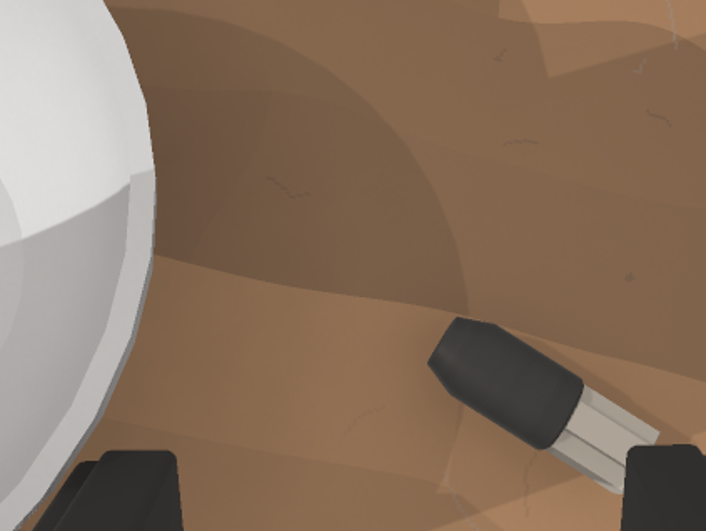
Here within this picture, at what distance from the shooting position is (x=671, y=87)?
0.523 feet

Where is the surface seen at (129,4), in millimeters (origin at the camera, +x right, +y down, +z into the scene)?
(-41, -48, 155)

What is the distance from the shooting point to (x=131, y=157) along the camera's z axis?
0.105 meters

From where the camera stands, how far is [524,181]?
15.3 centimetres

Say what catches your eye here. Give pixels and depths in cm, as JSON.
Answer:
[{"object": "plug", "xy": [538, 399], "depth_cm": 13.1}]

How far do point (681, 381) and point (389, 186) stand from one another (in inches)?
2.50

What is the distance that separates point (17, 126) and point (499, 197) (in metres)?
0.083

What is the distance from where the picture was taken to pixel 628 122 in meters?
0.157

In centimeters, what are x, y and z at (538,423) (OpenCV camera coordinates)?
(3.0, 2.5, 13.1)

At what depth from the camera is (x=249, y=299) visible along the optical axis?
144mm

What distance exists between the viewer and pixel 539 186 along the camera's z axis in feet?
0.501

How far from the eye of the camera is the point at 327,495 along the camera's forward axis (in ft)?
0.452

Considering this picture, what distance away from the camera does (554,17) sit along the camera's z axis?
0.529 feet
